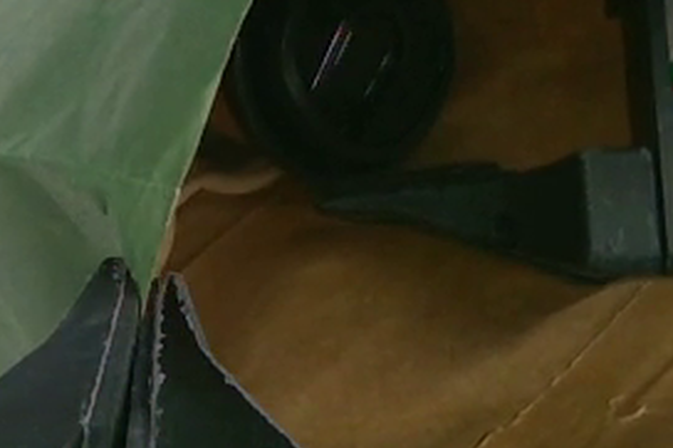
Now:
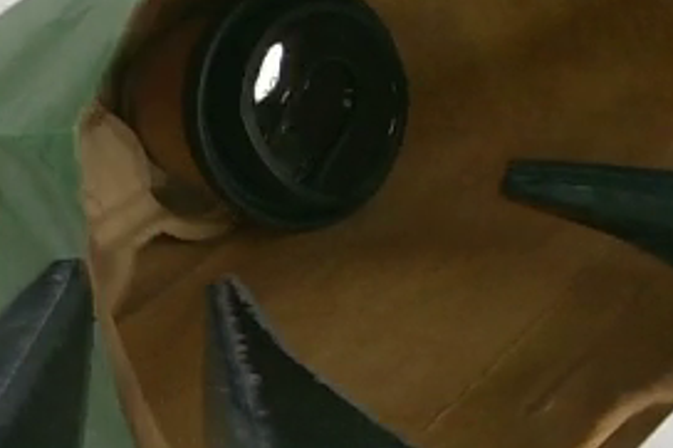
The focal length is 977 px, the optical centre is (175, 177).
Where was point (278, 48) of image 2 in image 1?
moved
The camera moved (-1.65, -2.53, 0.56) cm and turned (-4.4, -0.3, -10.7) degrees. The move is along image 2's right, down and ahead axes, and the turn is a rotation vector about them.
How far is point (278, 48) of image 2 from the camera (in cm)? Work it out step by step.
Match in image 1: it moved, so can't triangulate
Estimated depth ≈ 32.1 cm
